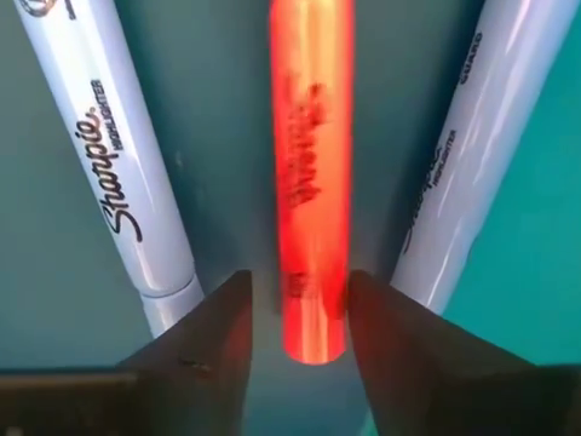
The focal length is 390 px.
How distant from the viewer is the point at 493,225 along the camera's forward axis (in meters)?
0.121

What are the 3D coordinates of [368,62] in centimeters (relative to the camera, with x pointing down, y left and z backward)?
(-3.9, -1.9, -9.9)

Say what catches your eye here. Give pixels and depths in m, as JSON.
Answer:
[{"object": "red marker", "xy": [311, 171], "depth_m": 0.087}]

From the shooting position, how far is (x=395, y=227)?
4.65 inches

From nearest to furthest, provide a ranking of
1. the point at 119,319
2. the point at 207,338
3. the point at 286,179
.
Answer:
the point at 207,338
the point at 286,179
the point at 119,319

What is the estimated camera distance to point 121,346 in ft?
0.401

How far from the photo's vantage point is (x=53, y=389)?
0.109 ft

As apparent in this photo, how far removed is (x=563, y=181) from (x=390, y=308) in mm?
75

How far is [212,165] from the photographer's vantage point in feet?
0.339

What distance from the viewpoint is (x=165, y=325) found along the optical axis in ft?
0.336

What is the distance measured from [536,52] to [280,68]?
0.057 metres

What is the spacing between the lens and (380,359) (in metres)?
0.083

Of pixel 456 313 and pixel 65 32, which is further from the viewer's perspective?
pixel 456 313

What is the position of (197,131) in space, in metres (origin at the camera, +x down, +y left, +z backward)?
(-0.022, 0.024, -0.100)

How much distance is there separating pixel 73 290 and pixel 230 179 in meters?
0.058

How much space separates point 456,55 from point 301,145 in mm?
49

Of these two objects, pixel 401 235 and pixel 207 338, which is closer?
pixel 207 338

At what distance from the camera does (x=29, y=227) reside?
103mm
